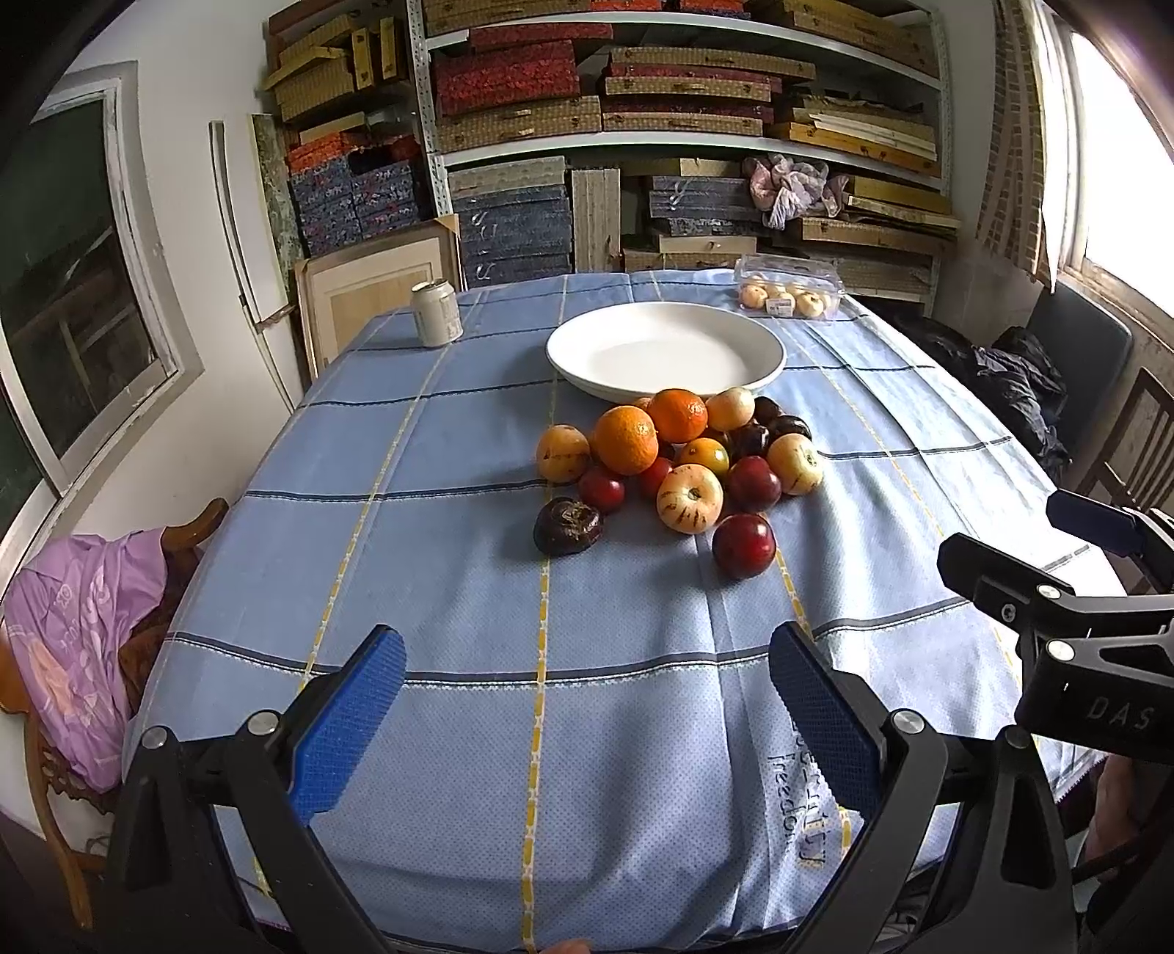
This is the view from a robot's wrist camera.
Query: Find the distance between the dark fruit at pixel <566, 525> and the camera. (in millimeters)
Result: 294 millimeters
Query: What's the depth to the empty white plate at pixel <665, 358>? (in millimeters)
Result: 489 millimeters
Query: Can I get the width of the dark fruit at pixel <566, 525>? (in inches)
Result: 1.6 inches
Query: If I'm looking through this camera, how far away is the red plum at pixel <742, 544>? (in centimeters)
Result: 25.8 centimeters
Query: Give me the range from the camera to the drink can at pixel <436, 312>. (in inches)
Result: 21.8 inches
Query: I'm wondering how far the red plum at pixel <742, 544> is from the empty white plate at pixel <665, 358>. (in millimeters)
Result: 297 millimeters
